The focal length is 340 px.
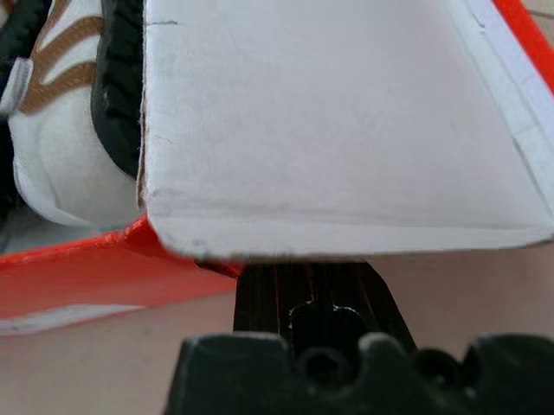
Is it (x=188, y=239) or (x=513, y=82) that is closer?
(x=188, y=239)

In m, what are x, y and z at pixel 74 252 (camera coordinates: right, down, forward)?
(-0.041, 0.009, 0.067)

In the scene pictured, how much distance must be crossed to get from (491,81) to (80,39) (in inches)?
5.03

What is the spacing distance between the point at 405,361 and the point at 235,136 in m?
0.049

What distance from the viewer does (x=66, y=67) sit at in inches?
3.82

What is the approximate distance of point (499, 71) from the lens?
10.7cm

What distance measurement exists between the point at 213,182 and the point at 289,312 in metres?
0.028

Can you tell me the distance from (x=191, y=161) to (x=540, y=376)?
0.064 meters

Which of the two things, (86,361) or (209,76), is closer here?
(209,76)

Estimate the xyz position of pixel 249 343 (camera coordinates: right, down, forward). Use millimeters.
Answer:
(-4, 22, 54)

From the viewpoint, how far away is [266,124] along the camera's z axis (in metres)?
0.066

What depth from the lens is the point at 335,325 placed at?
0.213 ft

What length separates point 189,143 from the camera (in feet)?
0.198

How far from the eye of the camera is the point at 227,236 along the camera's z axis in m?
0.060

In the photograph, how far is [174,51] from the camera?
68 millimetres

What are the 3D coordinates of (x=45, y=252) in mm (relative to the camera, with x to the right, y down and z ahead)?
(-47, 9, 68)

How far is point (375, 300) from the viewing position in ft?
0.218

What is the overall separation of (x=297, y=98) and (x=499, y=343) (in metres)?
0.058

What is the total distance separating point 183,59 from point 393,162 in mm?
48

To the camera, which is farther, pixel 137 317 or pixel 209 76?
pixel 137 317

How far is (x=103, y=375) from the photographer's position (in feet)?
0.425
